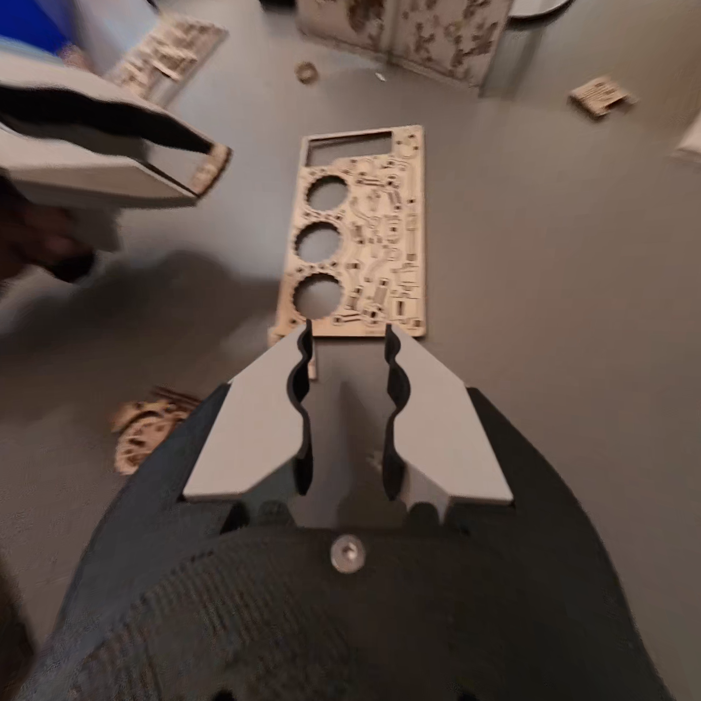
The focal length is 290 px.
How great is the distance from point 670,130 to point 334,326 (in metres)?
0.239

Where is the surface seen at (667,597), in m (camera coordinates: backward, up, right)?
(-0.122, -0.103, 0.132)

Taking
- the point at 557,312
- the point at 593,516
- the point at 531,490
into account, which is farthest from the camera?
the point at 557,312

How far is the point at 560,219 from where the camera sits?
178 millimetres

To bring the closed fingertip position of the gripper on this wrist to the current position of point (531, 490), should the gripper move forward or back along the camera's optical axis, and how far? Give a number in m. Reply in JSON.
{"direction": "back", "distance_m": 0.089}

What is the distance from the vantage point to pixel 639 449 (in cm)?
13.8

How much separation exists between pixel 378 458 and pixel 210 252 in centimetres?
18.9

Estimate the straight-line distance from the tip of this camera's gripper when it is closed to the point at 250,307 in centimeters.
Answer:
8.4

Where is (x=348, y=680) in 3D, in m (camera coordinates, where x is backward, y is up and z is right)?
(-0.038, -0.042, 0.000)

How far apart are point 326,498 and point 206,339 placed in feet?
0.417

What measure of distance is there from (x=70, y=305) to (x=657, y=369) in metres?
0.383

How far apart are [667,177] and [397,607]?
0.261 meters

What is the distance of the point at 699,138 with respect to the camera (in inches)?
6.88

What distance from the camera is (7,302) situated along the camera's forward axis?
0.798ft

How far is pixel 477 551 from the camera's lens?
0.165ft

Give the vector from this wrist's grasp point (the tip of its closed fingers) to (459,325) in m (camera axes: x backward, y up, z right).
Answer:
(-0.018, 0.000, 0.063)

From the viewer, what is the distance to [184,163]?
25.5 cm

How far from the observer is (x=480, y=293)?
174 millimetres

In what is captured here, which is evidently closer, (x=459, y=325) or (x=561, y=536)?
(x=561, y=536)

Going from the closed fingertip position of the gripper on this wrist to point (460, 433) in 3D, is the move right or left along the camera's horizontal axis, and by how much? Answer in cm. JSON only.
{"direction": "right", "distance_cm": 2.9}

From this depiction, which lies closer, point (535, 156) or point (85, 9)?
point (535, 156)

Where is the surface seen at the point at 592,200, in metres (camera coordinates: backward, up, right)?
(-0.177, 0.090, 0.146)

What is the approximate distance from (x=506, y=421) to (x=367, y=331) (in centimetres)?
10.5

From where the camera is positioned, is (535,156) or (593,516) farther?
(535,156)

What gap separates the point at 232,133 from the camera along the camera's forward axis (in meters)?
0.256

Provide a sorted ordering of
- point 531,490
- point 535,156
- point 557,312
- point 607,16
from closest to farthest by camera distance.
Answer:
point 531,490
point 557,312
point 535,156
point 607,16

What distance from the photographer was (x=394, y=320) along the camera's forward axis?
174mm
